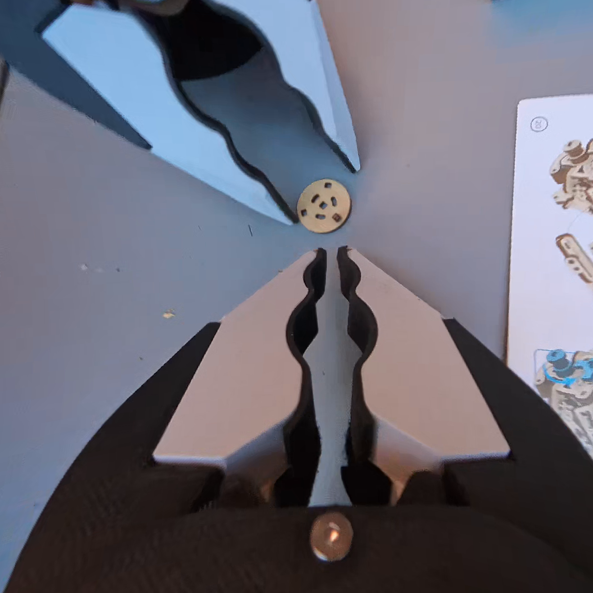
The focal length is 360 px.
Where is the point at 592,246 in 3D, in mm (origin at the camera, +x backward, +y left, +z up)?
(-126, -115, 19)

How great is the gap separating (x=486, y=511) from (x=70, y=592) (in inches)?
2.33

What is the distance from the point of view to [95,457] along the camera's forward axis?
2.76 inches

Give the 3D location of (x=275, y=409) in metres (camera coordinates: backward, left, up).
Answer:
(-0.074, 0.003, -0.022)

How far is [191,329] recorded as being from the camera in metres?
0.192

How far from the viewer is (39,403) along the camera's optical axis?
22.4cm

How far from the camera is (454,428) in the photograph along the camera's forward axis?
67mm

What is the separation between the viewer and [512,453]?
0.202 ft

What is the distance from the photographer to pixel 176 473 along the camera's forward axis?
0.066m

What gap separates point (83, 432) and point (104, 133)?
0.170 m

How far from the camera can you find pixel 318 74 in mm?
130

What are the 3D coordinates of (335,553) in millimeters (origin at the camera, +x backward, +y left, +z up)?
(-55, -6, -38)

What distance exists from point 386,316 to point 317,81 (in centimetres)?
9.4

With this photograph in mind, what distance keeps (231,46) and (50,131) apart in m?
0.136

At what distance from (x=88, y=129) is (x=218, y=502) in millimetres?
246

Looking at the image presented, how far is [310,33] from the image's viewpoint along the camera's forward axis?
0.402 ft

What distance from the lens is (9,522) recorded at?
0.222m
